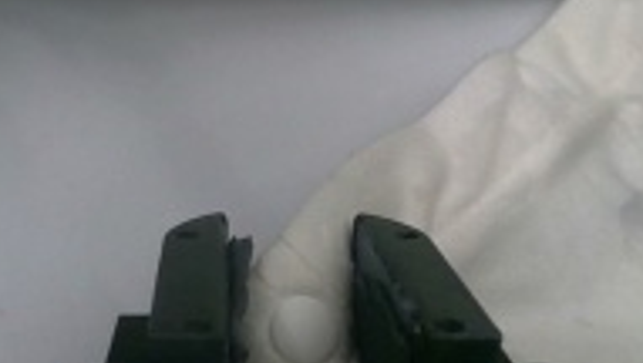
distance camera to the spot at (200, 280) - 0.082 m.
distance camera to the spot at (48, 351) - 0.118 m.
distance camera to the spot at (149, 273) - 0.129 m.
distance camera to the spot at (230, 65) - 0.158 m.
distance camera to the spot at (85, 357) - 0.119 m.
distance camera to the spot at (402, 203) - 0.105 m.
